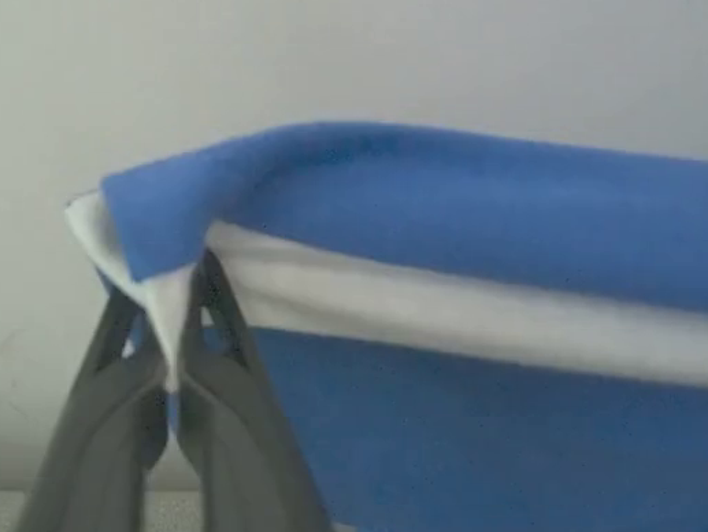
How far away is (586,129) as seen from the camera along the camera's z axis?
1.045 feet

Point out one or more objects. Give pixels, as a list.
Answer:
- garment (623, 269)

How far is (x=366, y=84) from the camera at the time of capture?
0.29 meters

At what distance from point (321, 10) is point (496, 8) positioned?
0.07 meters

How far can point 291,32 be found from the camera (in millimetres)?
266

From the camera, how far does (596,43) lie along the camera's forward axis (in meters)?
0.29

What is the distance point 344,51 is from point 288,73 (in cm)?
2.4

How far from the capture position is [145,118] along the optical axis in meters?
0.28

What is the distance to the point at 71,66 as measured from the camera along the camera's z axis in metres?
0.26

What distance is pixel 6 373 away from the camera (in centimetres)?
37.7

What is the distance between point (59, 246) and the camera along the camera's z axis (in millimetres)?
321

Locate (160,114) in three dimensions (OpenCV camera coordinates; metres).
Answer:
(-0.083, -0.066, 0.281)

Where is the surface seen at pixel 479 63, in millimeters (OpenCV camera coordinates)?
(51, -83, 289)
